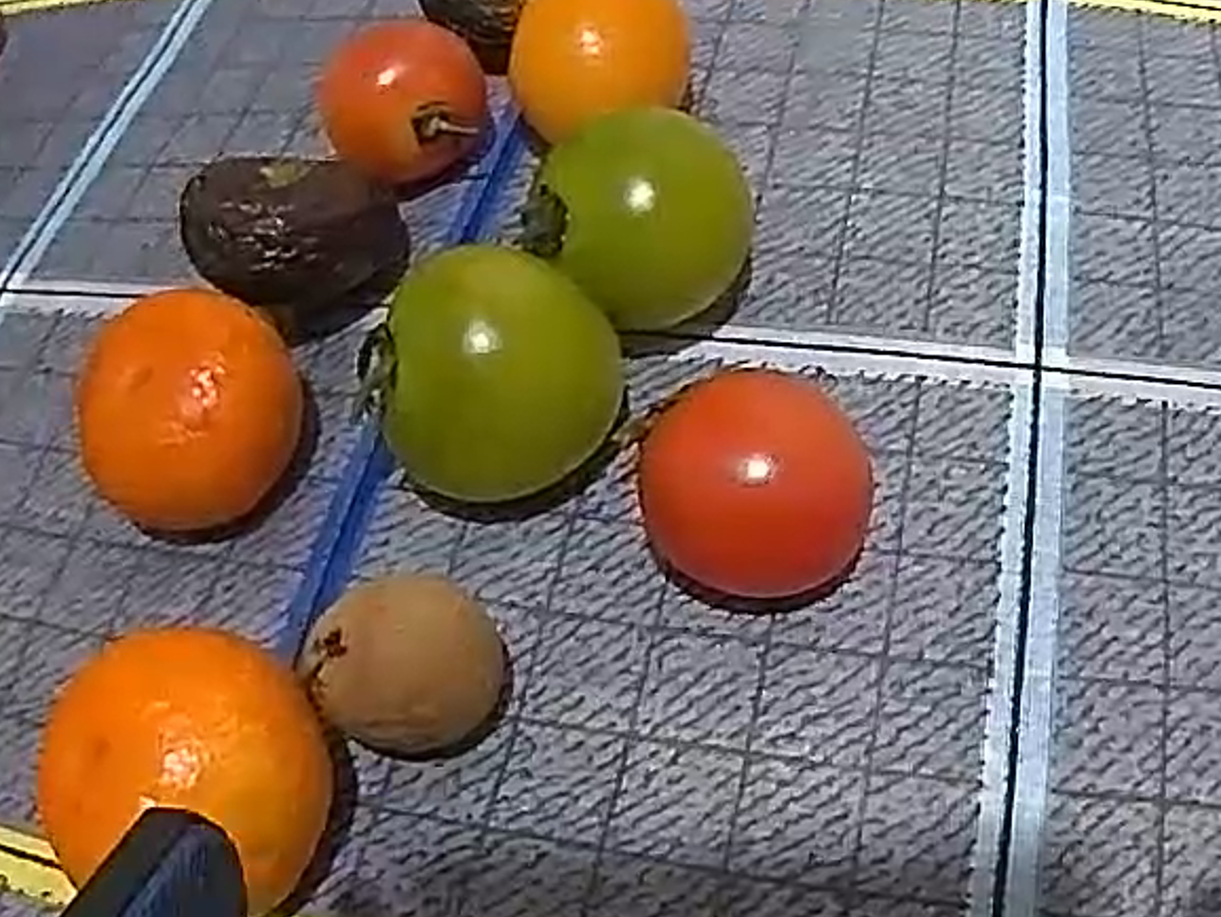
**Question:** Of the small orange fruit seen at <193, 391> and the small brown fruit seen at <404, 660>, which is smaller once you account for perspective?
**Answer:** small brown fruit

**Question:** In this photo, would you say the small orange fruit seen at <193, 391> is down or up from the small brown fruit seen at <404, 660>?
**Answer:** up

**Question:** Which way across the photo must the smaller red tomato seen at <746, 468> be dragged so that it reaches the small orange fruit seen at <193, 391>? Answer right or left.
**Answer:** left

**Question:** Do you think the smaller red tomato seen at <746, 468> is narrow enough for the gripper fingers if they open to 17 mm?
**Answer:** nope

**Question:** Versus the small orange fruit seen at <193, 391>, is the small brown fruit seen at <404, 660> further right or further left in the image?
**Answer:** right

